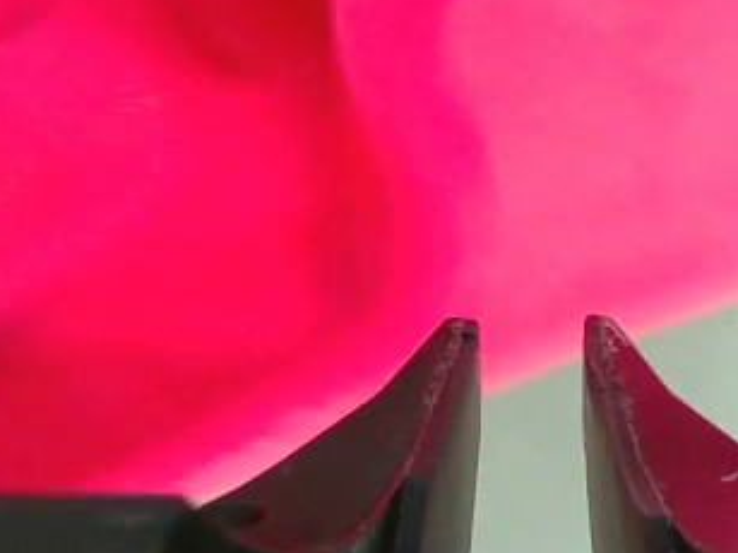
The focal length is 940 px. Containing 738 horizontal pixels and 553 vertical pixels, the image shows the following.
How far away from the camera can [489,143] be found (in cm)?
18.3

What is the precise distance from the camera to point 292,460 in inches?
3.65

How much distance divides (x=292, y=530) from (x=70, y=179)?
0.441ft

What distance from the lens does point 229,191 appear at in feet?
0.571

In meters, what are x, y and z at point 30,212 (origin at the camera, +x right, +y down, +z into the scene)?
(-0.055, -0.011, 0.165)

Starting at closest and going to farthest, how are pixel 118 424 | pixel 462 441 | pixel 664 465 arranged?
pixel 664 465 < pixel 462 441 < pixel 118 424

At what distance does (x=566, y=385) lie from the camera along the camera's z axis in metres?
0.221

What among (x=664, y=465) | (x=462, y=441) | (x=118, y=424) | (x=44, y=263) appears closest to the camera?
(x=664, y=465)

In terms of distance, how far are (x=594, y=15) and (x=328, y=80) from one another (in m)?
0.054

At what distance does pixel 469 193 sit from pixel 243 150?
0.045 m

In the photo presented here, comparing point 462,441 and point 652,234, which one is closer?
point 462,441

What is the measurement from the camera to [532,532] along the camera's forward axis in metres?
0.240

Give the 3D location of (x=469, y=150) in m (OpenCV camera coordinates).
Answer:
(0.020, -0.025, 0.182)

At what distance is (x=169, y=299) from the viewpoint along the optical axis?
0.181 meters

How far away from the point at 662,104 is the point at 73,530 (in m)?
0.176

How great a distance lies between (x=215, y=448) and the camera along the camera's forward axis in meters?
0.198

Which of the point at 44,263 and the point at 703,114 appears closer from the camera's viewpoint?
the point at 44,263

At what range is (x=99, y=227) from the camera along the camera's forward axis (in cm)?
17.0

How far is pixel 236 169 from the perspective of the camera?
172 millimetres

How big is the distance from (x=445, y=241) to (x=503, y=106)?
3.0 centimetres

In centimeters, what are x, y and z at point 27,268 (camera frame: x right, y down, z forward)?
(-5.7, -0.2, 17.0)

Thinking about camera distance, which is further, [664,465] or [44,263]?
[44,263]
